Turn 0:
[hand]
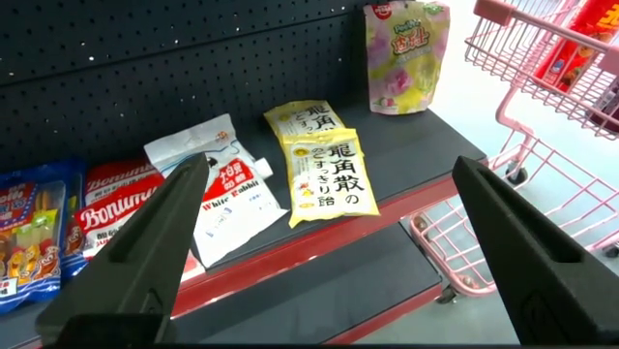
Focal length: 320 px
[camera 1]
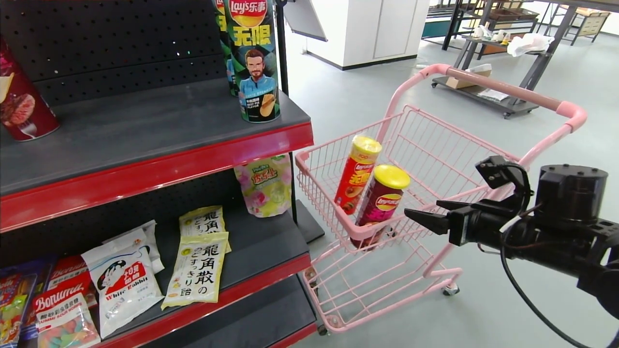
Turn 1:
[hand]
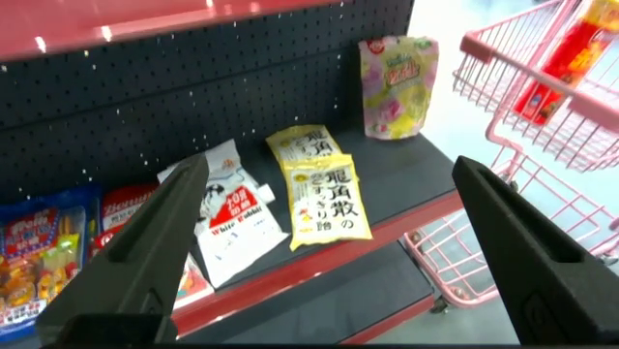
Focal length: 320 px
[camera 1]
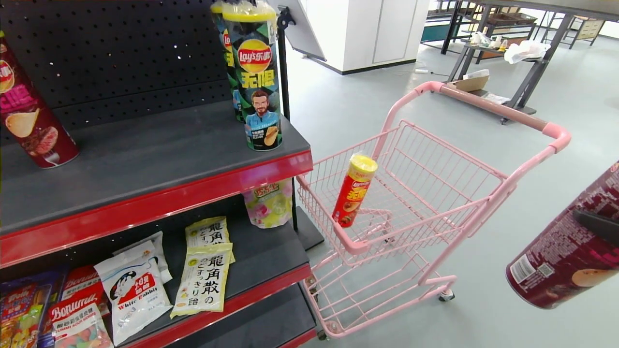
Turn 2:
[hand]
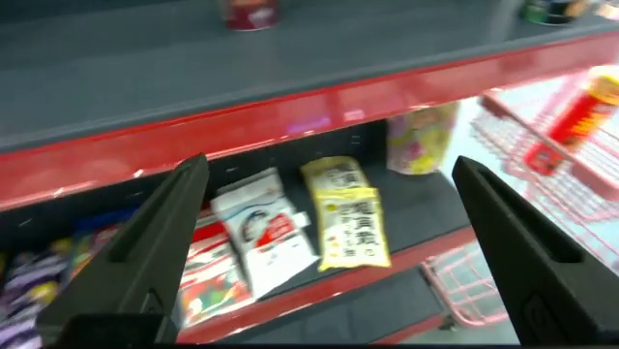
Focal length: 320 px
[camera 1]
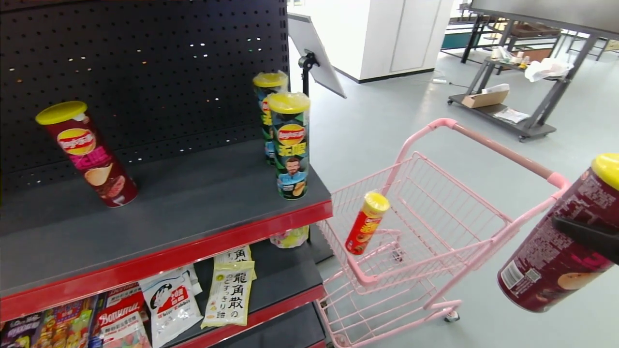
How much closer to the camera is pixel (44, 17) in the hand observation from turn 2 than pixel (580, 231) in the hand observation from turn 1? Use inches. 31.1 inches
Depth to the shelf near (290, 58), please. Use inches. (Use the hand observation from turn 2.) ~12.7 inches
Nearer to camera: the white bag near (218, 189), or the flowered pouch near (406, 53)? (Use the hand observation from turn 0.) the white bag
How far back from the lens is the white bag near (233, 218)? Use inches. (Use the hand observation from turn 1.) ~20.0 inches
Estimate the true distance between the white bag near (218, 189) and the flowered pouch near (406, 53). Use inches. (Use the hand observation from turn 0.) ~16.5 inches
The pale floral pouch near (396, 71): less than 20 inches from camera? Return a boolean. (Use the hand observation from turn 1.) false
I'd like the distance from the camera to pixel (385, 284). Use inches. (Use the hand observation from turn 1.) ~35.1 inches
